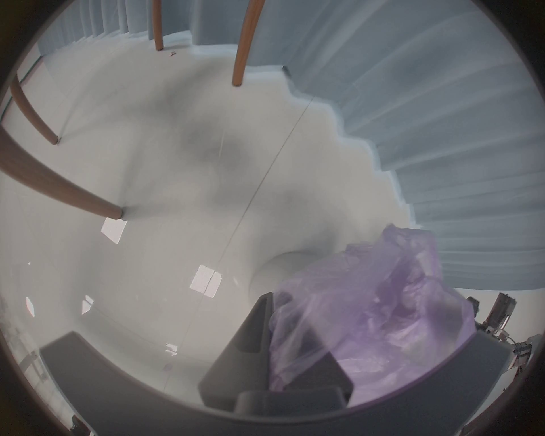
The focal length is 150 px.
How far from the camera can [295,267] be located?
0.340 metres

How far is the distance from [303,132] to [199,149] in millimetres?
282

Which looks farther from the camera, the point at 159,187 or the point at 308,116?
the point at 308,116

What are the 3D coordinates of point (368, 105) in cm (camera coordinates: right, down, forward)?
(26.8, -31.4, 30.2)

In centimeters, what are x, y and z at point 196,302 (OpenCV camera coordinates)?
(-15.4, 17.2, 25.6)

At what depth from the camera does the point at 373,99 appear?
281 millimetres

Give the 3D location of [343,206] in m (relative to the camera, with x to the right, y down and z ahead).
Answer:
(0.211, -0.033, 0.409)

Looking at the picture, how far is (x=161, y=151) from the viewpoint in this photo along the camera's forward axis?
250 millimetres

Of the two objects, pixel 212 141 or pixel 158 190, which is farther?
pixel 212 141

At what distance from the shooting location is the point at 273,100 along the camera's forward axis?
13.95 inches

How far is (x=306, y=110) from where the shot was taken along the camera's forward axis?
39.2cm

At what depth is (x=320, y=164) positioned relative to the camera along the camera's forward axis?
0.390 metres

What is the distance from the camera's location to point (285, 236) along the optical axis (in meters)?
0.336

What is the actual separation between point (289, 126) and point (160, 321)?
0.565m

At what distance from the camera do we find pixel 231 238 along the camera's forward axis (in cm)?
29.3

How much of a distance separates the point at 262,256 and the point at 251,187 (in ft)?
0.500

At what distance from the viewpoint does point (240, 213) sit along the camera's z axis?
0.303m

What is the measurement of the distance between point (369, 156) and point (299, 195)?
0.389m

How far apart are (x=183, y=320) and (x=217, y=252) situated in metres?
0.170

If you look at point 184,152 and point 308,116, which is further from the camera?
point 308,116

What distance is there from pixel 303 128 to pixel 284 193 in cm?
21.3
